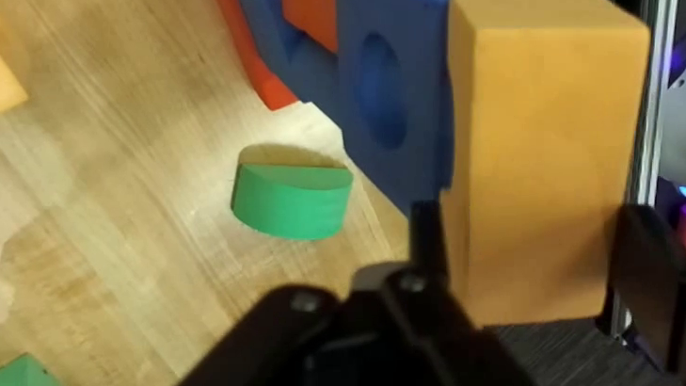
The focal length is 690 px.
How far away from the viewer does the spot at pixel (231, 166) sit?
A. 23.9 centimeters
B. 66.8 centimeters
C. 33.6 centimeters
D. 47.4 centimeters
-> D
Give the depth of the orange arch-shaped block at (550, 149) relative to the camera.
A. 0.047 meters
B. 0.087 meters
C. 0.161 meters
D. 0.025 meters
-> C
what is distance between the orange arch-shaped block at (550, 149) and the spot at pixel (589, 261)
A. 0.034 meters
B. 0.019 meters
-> A
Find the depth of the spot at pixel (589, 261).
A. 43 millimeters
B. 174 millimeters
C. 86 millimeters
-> B
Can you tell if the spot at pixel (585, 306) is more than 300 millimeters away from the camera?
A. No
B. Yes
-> A
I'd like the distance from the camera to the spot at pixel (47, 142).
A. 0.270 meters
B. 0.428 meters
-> B
